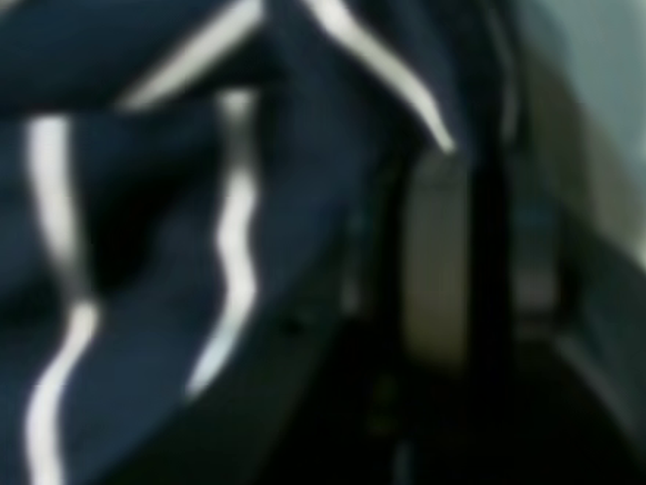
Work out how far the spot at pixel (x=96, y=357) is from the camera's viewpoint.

13.0 centimetres

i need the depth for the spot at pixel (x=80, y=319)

13.3 centimetres

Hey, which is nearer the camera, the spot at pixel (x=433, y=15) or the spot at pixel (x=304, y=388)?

The spot at pixel (x=304, y=388)

